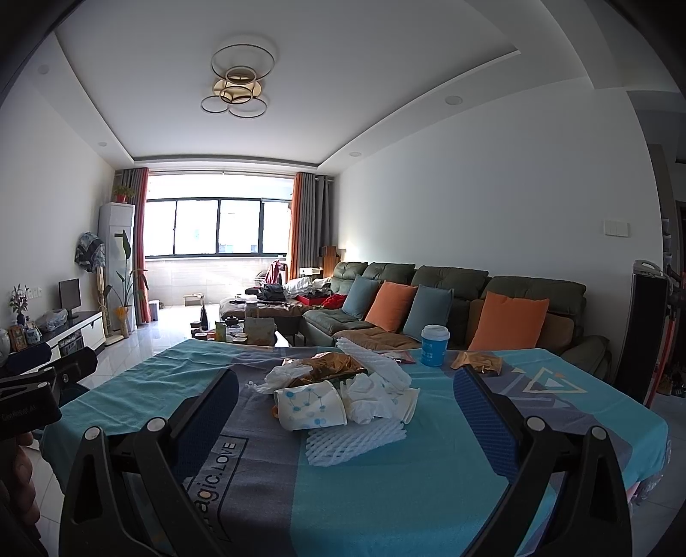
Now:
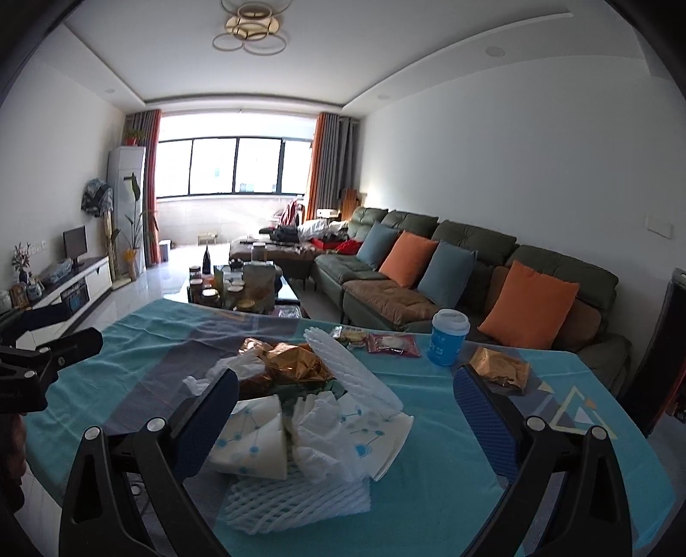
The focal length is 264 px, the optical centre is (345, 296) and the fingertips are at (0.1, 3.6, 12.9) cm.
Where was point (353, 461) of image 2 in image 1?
[389, 404]
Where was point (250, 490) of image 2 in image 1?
[321, 438]
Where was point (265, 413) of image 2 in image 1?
[322, 389]
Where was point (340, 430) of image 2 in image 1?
[377, 387]
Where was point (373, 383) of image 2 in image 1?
[390, 363]
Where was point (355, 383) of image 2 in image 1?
[380, 365]
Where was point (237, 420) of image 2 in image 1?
[303, 395]
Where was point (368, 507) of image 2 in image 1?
[405, 435]
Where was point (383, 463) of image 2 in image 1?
[406, 410]
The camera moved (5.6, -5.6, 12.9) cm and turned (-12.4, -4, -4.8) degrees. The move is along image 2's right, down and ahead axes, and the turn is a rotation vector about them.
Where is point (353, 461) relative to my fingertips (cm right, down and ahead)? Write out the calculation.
Match in image 1: (389, 404)
Lens distortion: too large to triangulate
Depth ≈ 16.9 cm
Right of the camera ≈ 0.6 cm
Down from the camera ≈ 12.3 cm
From the fingertips = (right, down, depth) - fingertips = (0.6, 12.3, 16.9) - (0.1, 3.6, 12.9) = (0.5, 8.7, 4.0) cm
Between the fingers? no
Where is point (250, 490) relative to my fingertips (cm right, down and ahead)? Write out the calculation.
Match in image 1: (321, 438)
Lens distortion: too large to triangulate
Depth ≈ 15.1 cm
Right of the camera ≈ -7.3 cm
Down from the camera ≈ 14.9 cm
From the fingertips = (right, down, depth) - fingertips = (-7.3, 14.9, 15.1) - (0.1, 3.6, 12.9) = (-7.4, 11.3, 2.2) cm
Between the fingers? no
